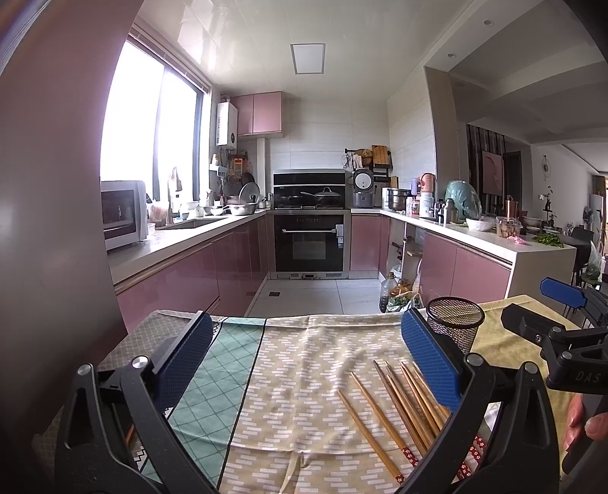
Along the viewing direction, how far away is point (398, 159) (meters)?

2.585 m

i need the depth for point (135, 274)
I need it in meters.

0.559 m

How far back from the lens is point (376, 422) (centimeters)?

20.5 cm

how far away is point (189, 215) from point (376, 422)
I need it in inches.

77.1 in

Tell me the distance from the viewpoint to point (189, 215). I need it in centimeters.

178.3 cm

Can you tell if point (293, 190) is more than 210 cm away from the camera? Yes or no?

Yes

